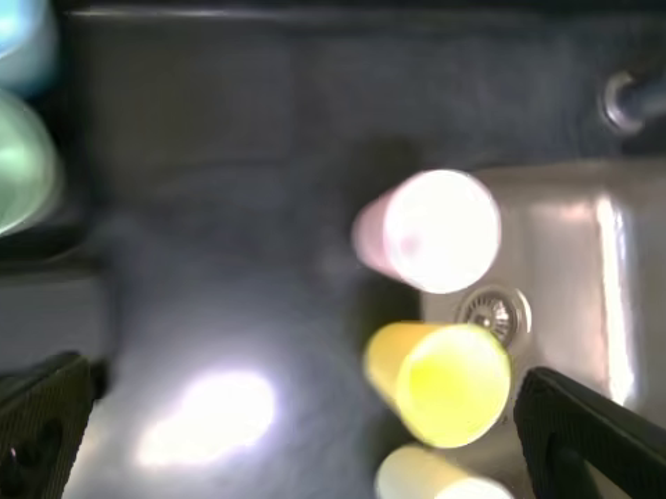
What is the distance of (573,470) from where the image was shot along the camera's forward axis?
8.9 cm

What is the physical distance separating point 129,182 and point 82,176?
31 millimetres

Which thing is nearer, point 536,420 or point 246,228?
point 536,420

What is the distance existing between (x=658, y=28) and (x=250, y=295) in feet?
1.732

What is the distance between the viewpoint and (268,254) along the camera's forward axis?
1.133 feet

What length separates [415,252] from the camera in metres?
0.311

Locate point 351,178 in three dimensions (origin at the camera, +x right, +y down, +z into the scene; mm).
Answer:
(14, -58, 373)

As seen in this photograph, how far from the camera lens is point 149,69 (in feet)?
1.023

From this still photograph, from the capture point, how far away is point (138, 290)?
30.7cm

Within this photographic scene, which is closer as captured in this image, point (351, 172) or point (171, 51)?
point (171, 51)

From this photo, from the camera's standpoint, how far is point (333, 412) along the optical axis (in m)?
0.359

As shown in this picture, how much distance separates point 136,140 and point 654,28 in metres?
0.552

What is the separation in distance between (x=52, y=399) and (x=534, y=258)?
0.436 meters

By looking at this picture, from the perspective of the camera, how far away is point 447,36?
418mm

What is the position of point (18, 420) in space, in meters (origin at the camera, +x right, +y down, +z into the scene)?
(-0.051, 0.028, 0.067)

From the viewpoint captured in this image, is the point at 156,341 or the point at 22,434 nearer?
the point at 22,434

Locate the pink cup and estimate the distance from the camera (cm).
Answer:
[429,232], 31.5 cm

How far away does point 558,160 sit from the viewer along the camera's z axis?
462 mm

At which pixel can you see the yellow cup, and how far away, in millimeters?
(441, 381), 333 millimeters
